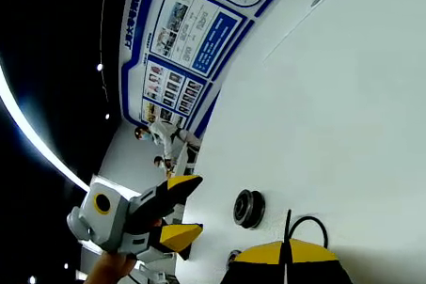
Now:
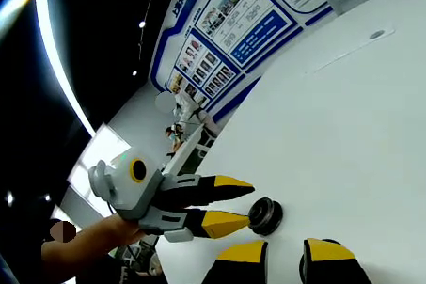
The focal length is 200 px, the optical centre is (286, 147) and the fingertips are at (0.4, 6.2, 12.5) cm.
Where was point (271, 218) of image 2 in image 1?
[253, 209]
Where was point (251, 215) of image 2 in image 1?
[235, 211]
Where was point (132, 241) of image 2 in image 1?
[127, 272]
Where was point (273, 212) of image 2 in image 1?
[253, 202]
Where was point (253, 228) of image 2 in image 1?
[240, 223]
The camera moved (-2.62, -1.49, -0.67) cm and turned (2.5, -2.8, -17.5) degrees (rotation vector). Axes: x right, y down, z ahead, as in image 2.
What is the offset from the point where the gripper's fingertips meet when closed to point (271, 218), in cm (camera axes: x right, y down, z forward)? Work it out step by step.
Match in image 1: (253, 209)
Lens distortion: small
Without the rotation = (253, 209) rotated by (-2.5, 2.8, 17.5) degrees = (244, 207)
Shift in x = 244 − 271 = -27 px
Pixels from centre = 244 − 286 = -42 px
Depth = (focal length × move right − pixels from centre × move ahead) / shift = (200 × (-2.62) − (-42) × (-0.67)) / (-27) = (-524 − 28.14) / (-27) = -552.14 / (-27) = 20.4 cm
Right of the camera ≈ -1.5 cm
Down from the camera ≈ 7.6 cm
From the fingertips = (right, down, depth) − fingertips = (-1.5, 7.6, 20.4) − (0.4, 6.2, 12.5) = (-1.9, 1.4, 7.9) cm
Between the fingers? no
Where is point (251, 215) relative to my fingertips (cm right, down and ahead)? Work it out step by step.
Match in image 1: (235, 211)
Lens distortion: too large to triangulate
Depth by eye ≈ 21.7 cm
Right of the camera ≈ -4.0 cm
Down from the camera ≈ 7.8 cm
From the fingertips = (right, down, depth) − fingertips = (-4.0, 7.8, 21.7) − (0.4, 6.2, 12.5) = (-4.4, 1.6, 9.2) cm
Between the fingers? no
